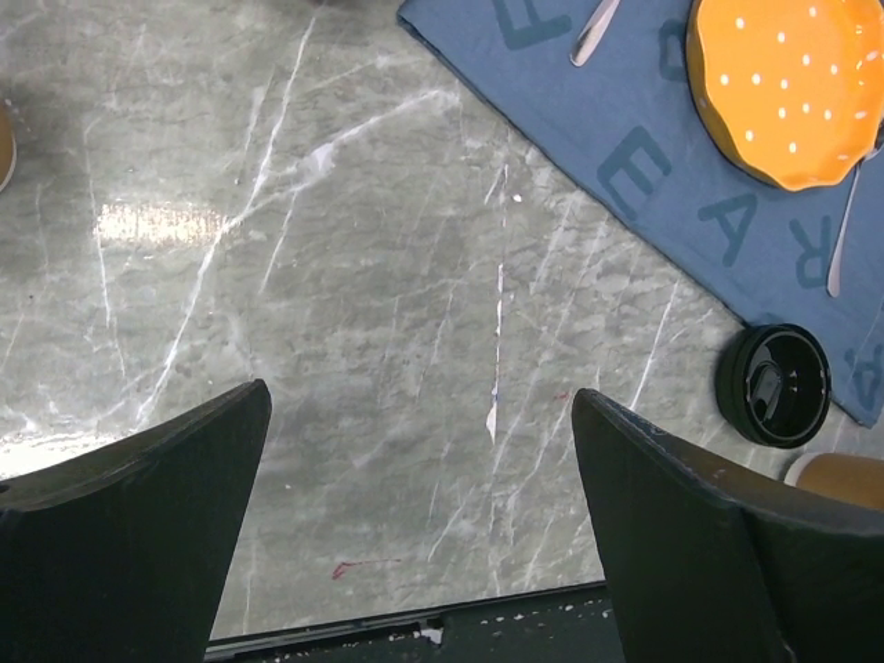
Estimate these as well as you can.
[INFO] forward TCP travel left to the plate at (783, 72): 0.330 meters
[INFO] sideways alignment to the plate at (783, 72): 0.260 meters to the right
